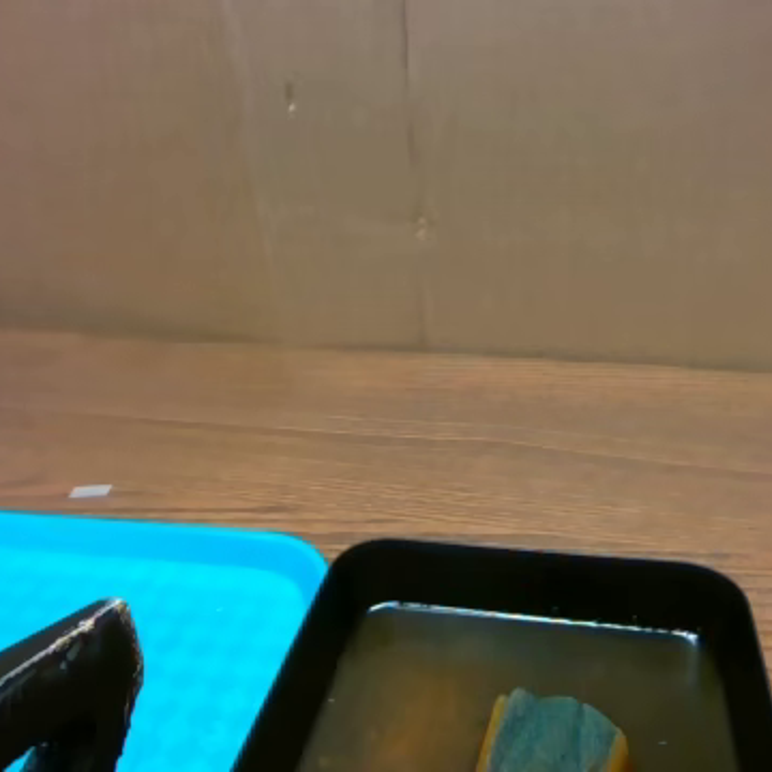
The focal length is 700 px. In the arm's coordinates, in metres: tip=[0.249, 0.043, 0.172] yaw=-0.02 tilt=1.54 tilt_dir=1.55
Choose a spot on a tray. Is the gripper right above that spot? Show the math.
Tray: at (447, 622)
Where the gripper would land: below the picture
Gap right in the picture ≈ -0.015 m
Gap up in the picture ≈ 0.184 m
Picture right, in the arm's axes = (cos(yaw), sin(yaw)) = (cos(-0.02), sin(-0.02)) = (1.000, -0.020)
Picture up, in the arm's axes = (-sin(yaw), cos(yaw)) = (0.020, 1.000)
Move = gap right * picture right + gap up * picture up = -0.015 * (1.000, -0.020) + 0.184 * (0.020, 1.000) = (-0.011, 0.184) m
Target = tip + move = (0.249, 0.043) + (-0.011, 0.184) = (0.238, 0.227) m
Distance to move = sqrt((-0.011)^2 + 0.184^2) = 0.184 m
Lined up (within 0.02 m)? 0.184 >= 0.02, so no
